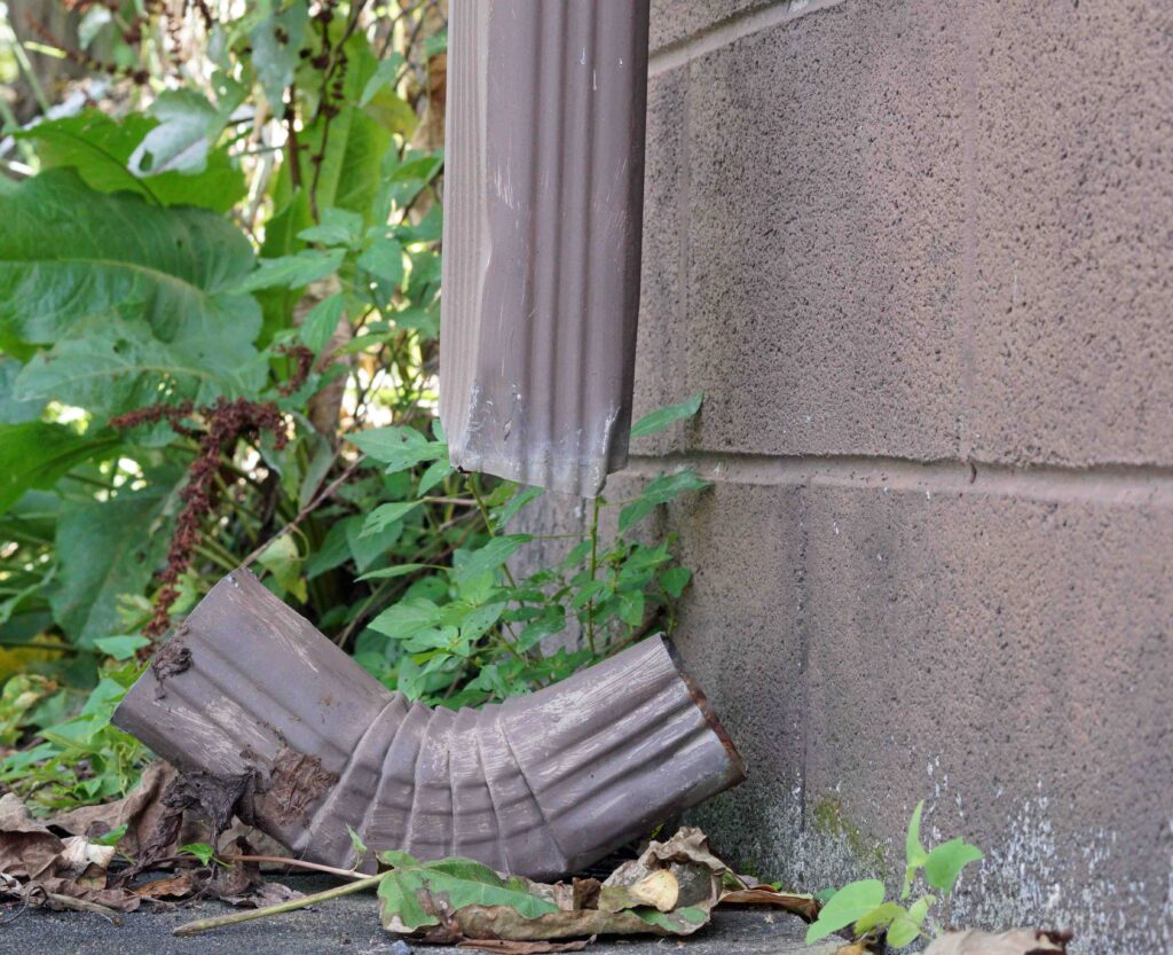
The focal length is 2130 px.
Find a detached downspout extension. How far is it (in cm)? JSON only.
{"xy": [419, 753], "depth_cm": 91.5}
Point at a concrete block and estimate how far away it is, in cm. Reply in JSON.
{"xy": [747, 654], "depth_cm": 93.1}
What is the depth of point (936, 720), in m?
0.80
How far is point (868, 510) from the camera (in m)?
0.84
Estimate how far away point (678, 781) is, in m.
0.87
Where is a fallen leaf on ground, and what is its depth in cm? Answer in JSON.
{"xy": [559, 906], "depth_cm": 83.8}
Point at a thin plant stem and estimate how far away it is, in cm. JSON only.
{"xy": [277, 908], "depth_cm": 86.2}
